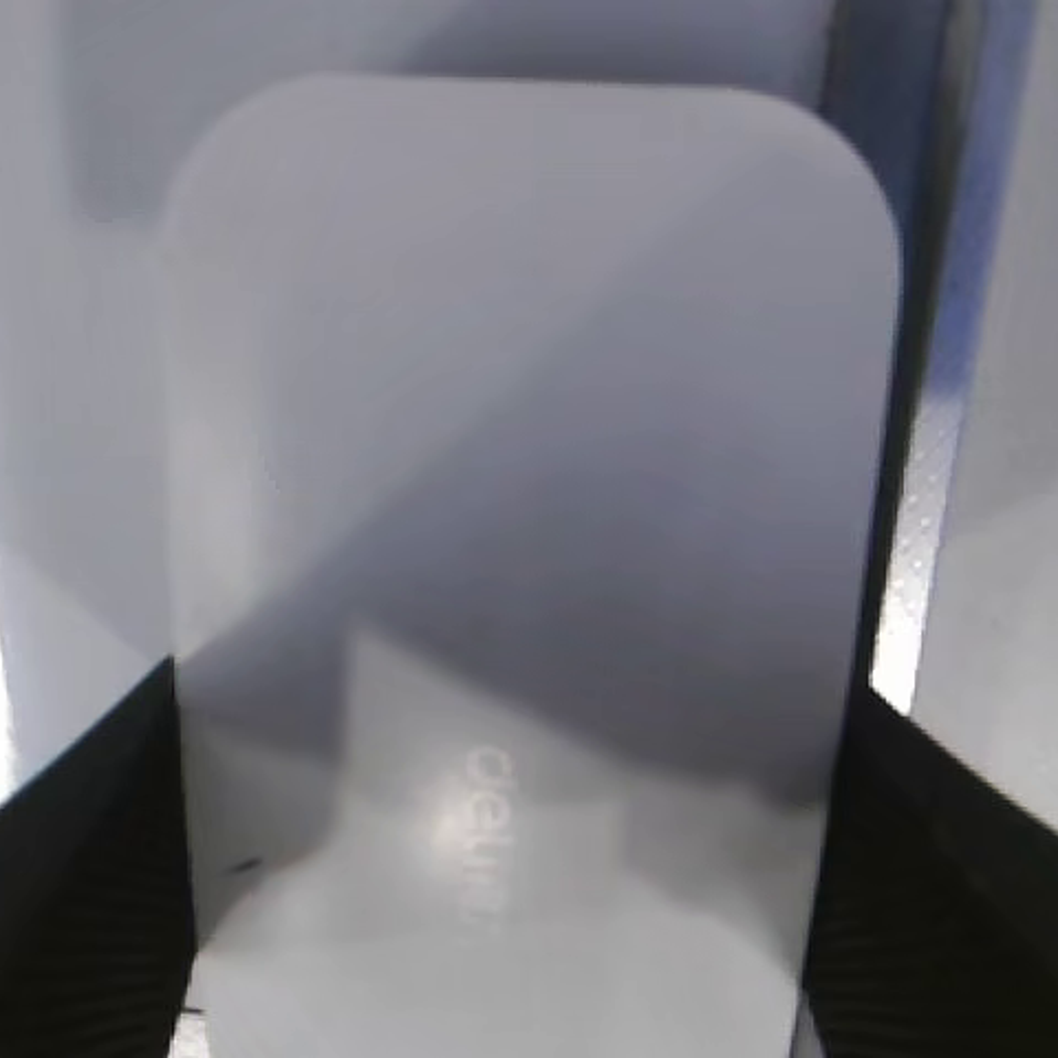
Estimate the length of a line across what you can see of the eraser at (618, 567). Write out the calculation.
Physical span ≈ 5.8 cm
Edges: (173, 567), (862, 567)
Apparent span = 862 − 173 = 689 px
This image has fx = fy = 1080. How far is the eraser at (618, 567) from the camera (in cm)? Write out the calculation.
Distance = focal length × physical span ÷ apparent span = 1080 × 5.8 ÷ 689 = 9.1 cm
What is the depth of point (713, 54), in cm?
11.5
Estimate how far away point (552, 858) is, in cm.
9.8
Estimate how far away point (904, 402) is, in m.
0.121
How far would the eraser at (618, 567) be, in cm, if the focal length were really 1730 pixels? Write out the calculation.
Distance = focal length × physical span ÷ apparent span = 1730 × 5.8 ÷ 689 = 14.6 cm
